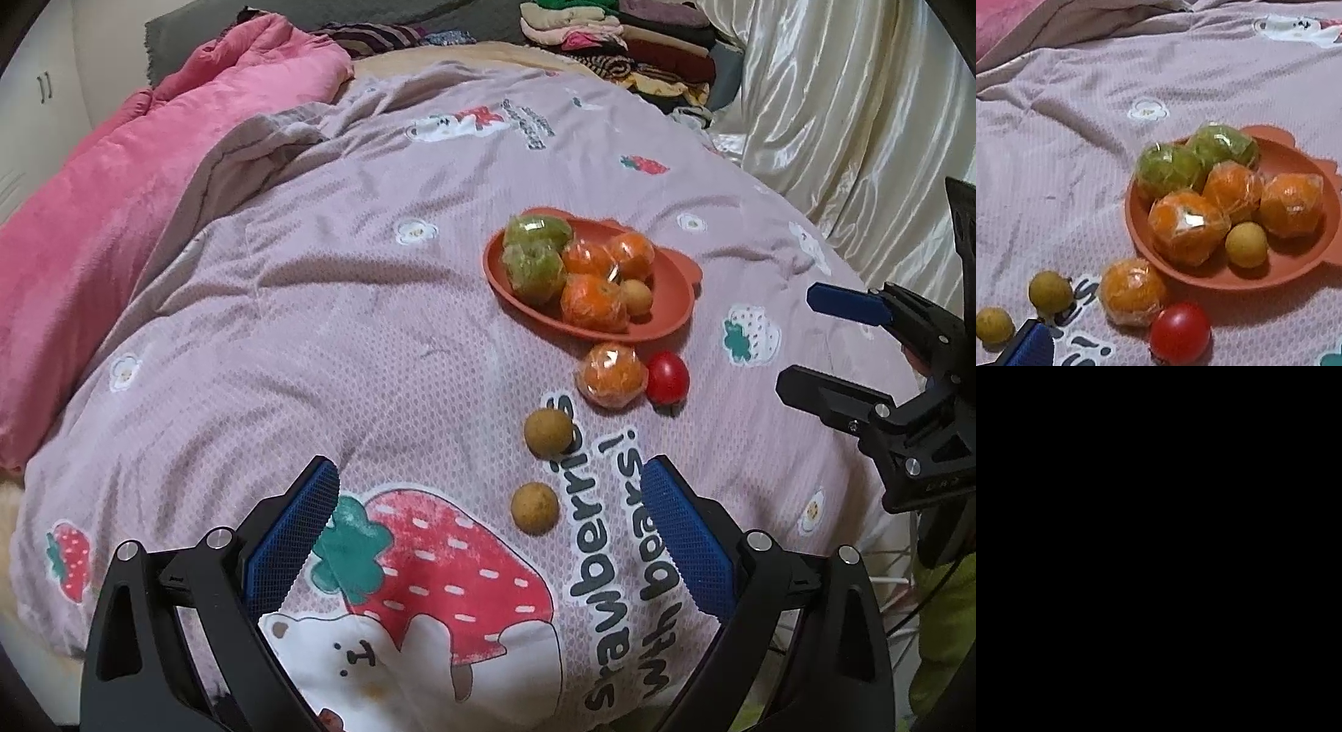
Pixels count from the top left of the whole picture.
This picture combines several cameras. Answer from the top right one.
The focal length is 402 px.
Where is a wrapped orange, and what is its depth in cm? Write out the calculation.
Pixel: (1133, 293)
Opposite edges: (1131, 328), (1135, 257)
Size in pixels = √((1135 − 1131)² + (328 − 257)²) = 71 px
Actual size ≈ 3.8 cm
Distance from the camera = focal length × actual size ÷ size in pixels = 402 × 3.8 ÷ 71 = 21.5 cm
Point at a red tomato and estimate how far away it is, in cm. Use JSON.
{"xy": [1180, 333], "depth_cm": 18.6}
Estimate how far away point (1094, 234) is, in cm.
25.2
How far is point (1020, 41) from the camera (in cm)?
40.6
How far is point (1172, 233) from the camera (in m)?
0.218
